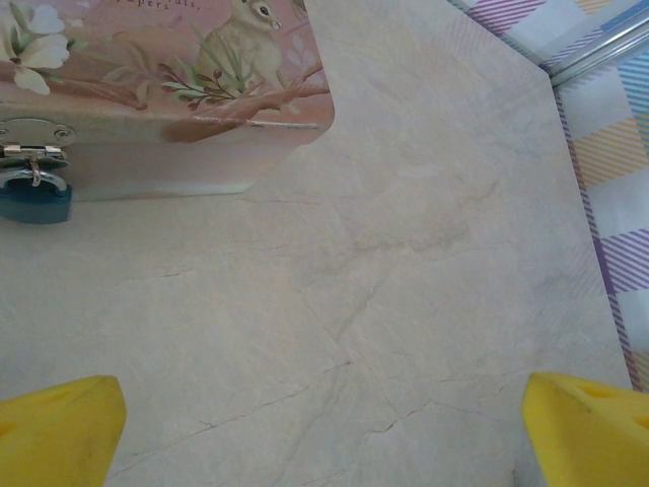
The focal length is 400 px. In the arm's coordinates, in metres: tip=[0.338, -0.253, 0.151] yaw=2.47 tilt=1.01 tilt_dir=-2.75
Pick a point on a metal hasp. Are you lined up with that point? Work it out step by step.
Metal hasp: at (31, 137)
Going straight down, the gripper lands at: (155, 399)
Gap right in the image ≈ -0.070 m
Gap up in the image ≈ 0.076 m
Image right, in the arm's axes = (cos(yaw), sin(yaw)) = (cos(2.47), sin(2.47)) = (-0.783, 0.622)
Image up, in the arm's axes = (-sin(yaw), cos(yaw)) = (-0.622, -0.783)
Move = gap right × image right + gap up × image up = -0.070 × (-0.783, 0.622) + 0.076 × (-0.622, -0.783) = (0.008, -0.103) m
Goal = tip + move = (0.338, -0.253) + (0.008, -0.103) = (0.346, -0.356) m
Distance to move = √(0.008² + (-0.103)²) = 0.103 m
Lined up (within 0.02 m)? 0.103 ≥ 0.02, so no
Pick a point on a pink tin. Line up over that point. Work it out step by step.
Pink tin: at (162, 91)
Going straight down, the gripper lands at: (155, 399)
Gap right in the image ≈ -0.037 m
Gap up in the image ≈ 0.100 m
Image right, in the arm's axes = (cos(yaw), sin(yaw)) = (cos(2.47), sin(2.47)) = (-0.783, 0.622)
Image up, in the arm's axes = (-sin(yaw), cos(yaw)) = (-0.622, -0.783)
Move = gap right × image right + gap up × image up = -0.037 × (-0.783, 0.622) + 0.100 × (-0.622, -0.783) = (-0.033, -0.101) m
Goal = tip + move = (0.338, -0.253) + (-0.033, -0.101) = (0.305, -0.354) m
Distance to move = √((-0.033)² + (-0.101)²) = 0.106 m
Lined up before moving (within 0.02 m)? 0.106 ≥ 0.02, so no
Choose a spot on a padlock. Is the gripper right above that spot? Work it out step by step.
Padlock: at (34, 200)
Going straight down, the gripper lands at: (155, 399)
Gap right in the image ≈ -0.065 m
Gap up in the image ≈ 0.069 m
Image right, in the arm's axes = (cos(yaw), sin(yaw)) = (cos(2.47), sin(2.47)) = (-0.783, 0.622)
Image up, in the arm's axes = (-sin(yaw), cos(yaw)) = (-0.622, -0.783)
Move = gap right × image right + gap up × image up = -0.065 × (-0.783, 0.622) + 0.069 × (-0.622, -0.783) = (0.008, -0.094) m
Goal = tip + move = (0.338, -0.253) + (0.008, -0.094) = (0.346, -0.347) m
Distance to move = √(0.008² + (-0.094)²) = 0.094 m
Lined up (within 0.02 m)? 0.094 ≥ 0.02, so no
